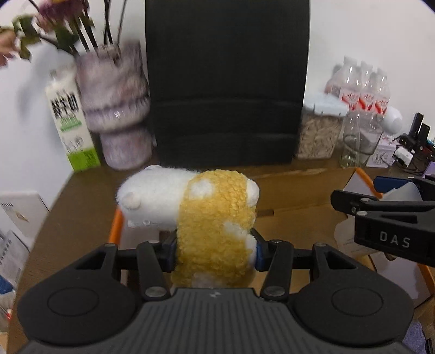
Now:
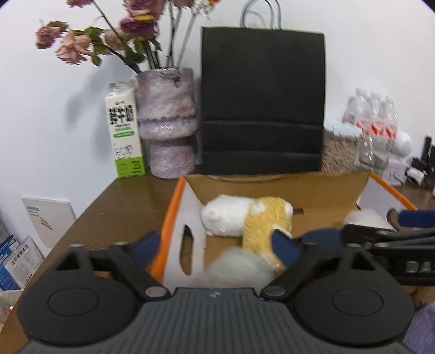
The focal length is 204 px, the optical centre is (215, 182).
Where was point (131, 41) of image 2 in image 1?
[65, 19]
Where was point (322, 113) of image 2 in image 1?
[301, 89]
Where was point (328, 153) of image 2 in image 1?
[307, 133]
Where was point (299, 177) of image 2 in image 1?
[268, 179]
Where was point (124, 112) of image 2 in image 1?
[66, 102]
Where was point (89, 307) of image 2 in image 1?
on the gripper
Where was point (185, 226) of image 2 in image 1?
hidden
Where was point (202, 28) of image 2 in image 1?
out of view
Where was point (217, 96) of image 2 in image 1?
[168, 72]
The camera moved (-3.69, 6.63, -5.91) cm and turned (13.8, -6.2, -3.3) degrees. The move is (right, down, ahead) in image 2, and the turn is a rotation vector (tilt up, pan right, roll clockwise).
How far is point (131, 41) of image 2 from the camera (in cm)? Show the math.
In image 1: (65, 19)
Lens distortion: too large to triangulate
Depth by eye ≈ 33.9 cm
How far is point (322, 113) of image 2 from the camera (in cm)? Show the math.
In image 1: (301, 89)
Lens distortion: too large to triangulate
Depth by eye ≈ 35.9 cm
